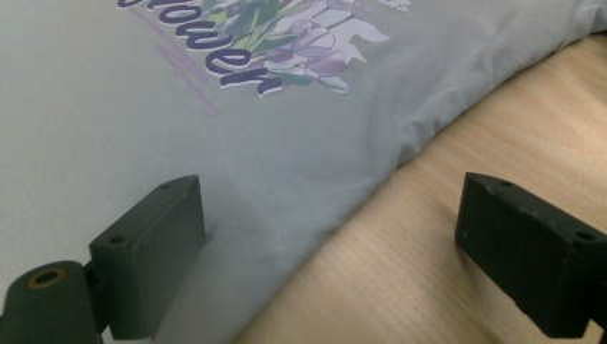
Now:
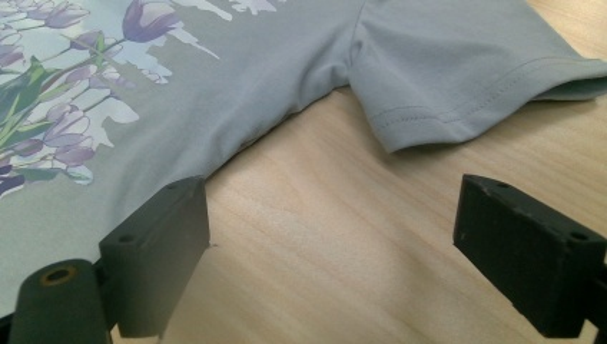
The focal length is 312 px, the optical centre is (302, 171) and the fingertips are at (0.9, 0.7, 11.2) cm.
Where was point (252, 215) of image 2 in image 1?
[528, 144]
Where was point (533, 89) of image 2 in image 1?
out of view
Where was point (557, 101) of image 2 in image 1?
out of view
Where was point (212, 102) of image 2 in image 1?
[464, 32]
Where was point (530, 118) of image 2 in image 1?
out of view
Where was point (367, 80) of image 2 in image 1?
out of view
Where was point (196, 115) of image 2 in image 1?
[451, 41]
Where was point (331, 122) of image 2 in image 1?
[591, 66]
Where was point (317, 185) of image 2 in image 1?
[592, 124]
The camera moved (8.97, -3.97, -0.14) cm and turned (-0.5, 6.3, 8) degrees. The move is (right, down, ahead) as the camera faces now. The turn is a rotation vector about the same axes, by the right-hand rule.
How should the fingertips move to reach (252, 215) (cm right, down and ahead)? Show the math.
Same point in image 1: (528, 144)
Lens distortion: small
Corrected for the turn = (528, 144) rotated by (0.5, -6.3, -8) degrees = (474, 116)
Parallax in x = 474 - 252 = 222 px
Pixels from centre = 474 - 302 = 172 px
Depth = (focal length * move right - pixels from centre * move ahead) / parallax = (312 * 8.97 - 172 * (-0.14)) / 222 = (2798.64 - (-24.08)) / 222 = 2822.72 / 222 = 12.7 cm
Right of the camera = (x - centre x) * depth / focal length = (252 - 302) * 12.7 / 312 = -2.0 cm
Down from the camera = (y - centre y) * depth / focal length = (215 - 171) * 12.7 / 312 = 1.8 cm
From the fingertips = (right, down, depth) - fingertips = (-2.0, 1.8, 12.7) - (0.9, 0.7, 11.2) = (-2.9, 1.1, 1.5) cm
Would the fingertips close on that exact spot? maybe
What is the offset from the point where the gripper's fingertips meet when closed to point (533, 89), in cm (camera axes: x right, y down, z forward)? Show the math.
Same point in image 1: out of view, so can't triangulate
Depth by eye ~ 13.9 cm
Right of the camera = (x - centre x) * depth / focal length = (533 - 302) * 13.9 / 312 = 10.3 cm
Down from the camera = (y - centre y) * depth / focal length = (89 - 171) * 13.9 / 312 = -3.7 cm
From the fingertips = (right, down, depth) - fingertips = (10.3, -3.7, 13.9) - (0.9, 0.7, 11.2) = (9.4, -4.4, 2.7) cm
Would the fingertips close on that exact spot? no
